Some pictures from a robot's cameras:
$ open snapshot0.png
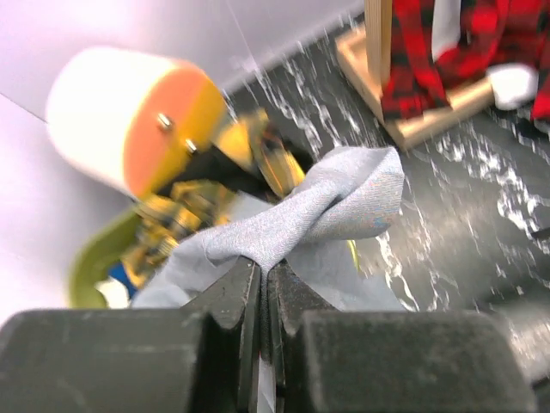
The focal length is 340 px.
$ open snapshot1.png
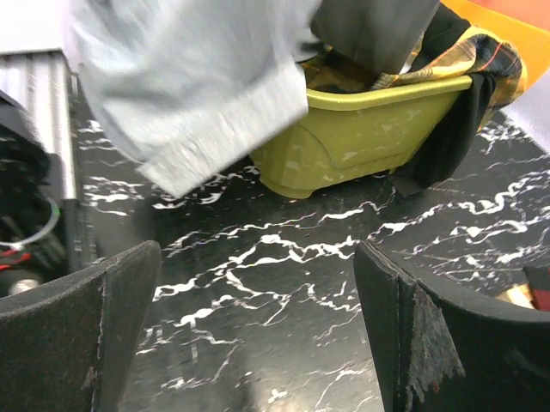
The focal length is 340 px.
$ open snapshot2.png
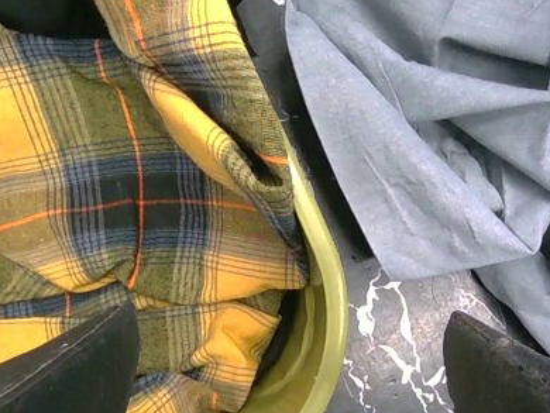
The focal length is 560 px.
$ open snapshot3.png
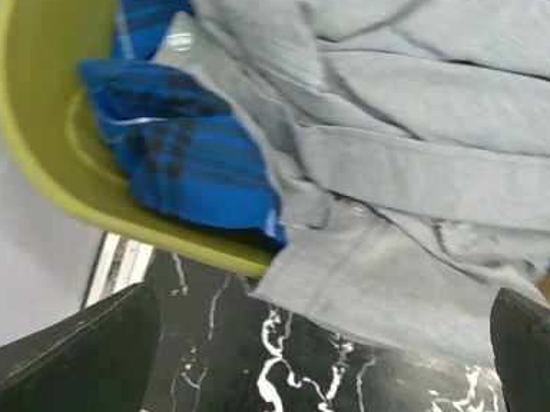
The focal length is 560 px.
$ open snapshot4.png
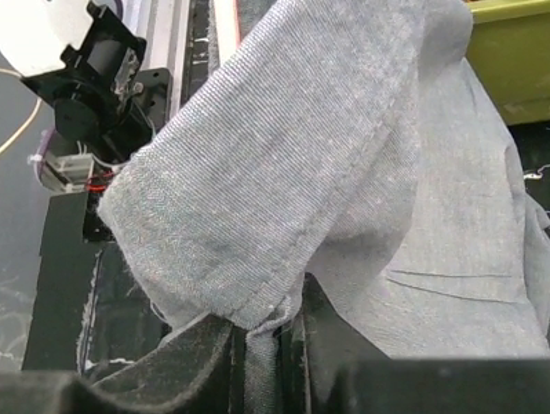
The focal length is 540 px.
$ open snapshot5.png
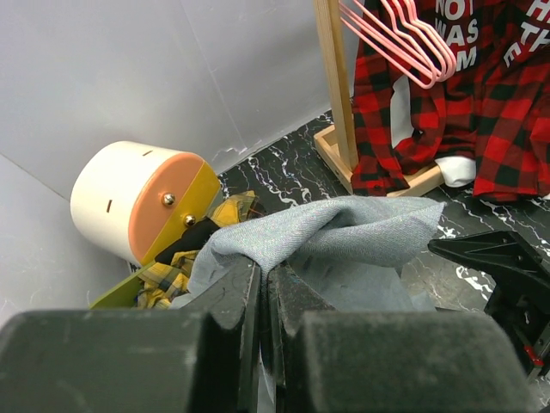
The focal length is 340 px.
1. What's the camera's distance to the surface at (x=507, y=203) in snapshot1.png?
Approx. 480 mm
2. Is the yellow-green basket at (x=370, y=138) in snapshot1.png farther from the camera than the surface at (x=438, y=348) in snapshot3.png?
Yes
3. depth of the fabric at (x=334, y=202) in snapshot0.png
Approx. 137 mm
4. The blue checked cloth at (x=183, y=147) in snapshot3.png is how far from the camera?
Approx. 266 mm
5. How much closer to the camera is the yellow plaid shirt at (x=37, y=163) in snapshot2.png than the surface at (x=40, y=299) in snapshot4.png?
201 mm
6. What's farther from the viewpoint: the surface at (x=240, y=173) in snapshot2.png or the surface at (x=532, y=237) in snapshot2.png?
The surface at (x=532, y=237) in snapshot2.png
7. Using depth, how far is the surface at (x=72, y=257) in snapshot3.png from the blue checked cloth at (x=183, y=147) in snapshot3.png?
Approx. 203 mm
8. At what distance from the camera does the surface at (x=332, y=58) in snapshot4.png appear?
Approx. 97 mm
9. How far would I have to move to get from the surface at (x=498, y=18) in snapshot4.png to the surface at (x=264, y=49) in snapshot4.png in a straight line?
Approx. 281 mm
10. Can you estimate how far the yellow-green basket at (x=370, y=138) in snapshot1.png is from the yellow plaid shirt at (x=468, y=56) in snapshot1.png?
Approx. 117 mm
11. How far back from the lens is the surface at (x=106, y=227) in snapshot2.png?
Approx. 284 mm
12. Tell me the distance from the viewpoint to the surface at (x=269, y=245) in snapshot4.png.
Approx. 97 mm
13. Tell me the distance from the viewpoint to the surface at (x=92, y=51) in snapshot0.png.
Approx. 561 mm
